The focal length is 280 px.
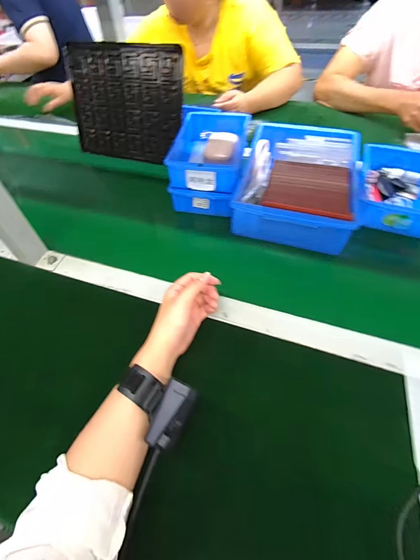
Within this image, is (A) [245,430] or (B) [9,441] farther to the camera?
(B) [9,441]

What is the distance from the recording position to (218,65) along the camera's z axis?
2.860 feet

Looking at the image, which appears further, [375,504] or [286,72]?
[286,72]

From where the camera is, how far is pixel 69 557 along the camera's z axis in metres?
0.241

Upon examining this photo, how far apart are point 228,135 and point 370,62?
580 millimetres

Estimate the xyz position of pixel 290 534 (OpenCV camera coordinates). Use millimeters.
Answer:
(82, 265, 340)

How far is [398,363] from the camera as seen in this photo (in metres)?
0.413

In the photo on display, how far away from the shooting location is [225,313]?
1.485 feet

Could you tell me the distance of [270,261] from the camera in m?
0.834

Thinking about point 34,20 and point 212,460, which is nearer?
point 212,460

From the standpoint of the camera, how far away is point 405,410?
0.387 meters

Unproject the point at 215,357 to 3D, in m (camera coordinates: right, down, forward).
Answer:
(0.005, 0.101, 0.397)

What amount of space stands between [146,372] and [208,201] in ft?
1.127

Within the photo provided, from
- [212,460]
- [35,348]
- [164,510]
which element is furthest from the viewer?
[35,348]

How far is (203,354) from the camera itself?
0.399 m

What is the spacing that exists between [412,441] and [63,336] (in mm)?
564

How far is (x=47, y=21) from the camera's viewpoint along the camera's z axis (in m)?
0.923

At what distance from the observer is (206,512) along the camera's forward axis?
33.6cm

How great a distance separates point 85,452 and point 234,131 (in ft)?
2.093

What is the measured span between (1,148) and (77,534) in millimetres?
2075

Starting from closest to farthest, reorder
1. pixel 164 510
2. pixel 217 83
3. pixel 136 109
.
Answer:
pixel 164 510, pixel 136 109, pixel 217 83

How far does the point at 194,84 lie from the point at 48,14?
2.093ft

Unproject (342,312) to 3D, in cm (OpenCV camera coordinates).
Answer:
(34.8, 7.8, 81.1)
